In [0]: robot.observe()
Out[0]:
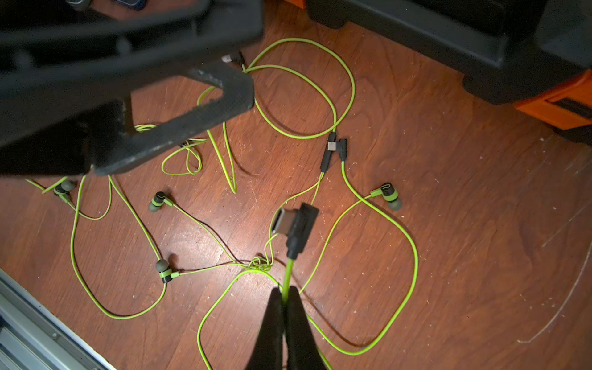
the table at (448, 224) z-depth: 19 cm
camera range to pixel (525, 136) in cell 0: 18 cm
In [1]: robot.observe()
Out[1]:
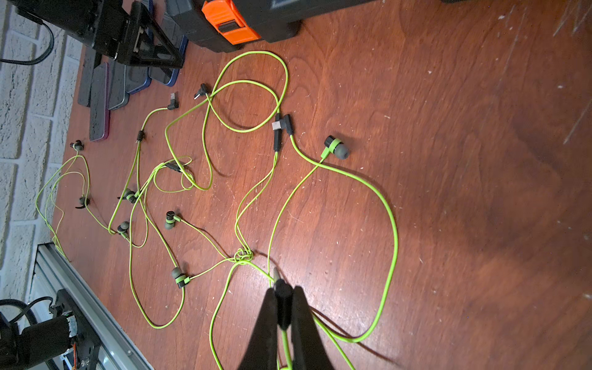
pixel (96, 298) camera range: 38 cm
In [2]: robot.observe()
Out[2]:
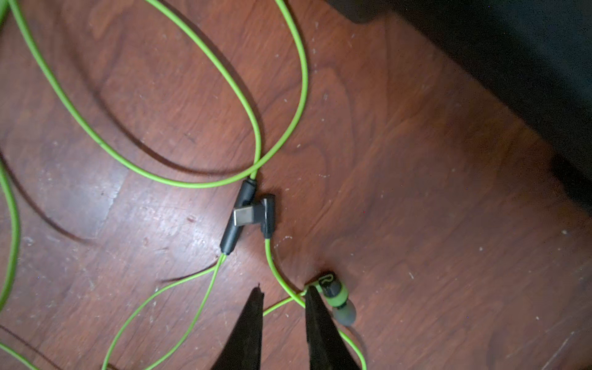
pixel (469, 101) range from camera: 9 cm
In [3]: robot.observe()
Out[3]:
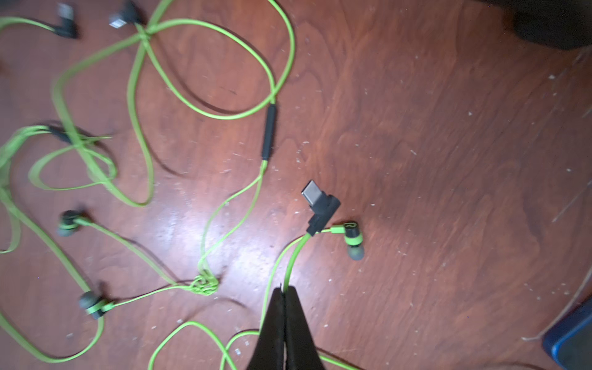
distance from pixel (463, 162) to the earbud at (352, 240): 9 cm
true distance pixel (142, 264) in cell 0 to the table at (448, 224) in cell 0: 32 cm
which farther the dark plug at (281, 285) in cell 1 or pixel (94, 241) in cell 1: pixel (94, 241) in cell 1
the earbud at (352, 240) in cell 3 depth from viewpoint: 14 cm
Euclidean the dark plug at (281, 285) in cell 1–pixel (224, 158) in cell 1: 18 cm
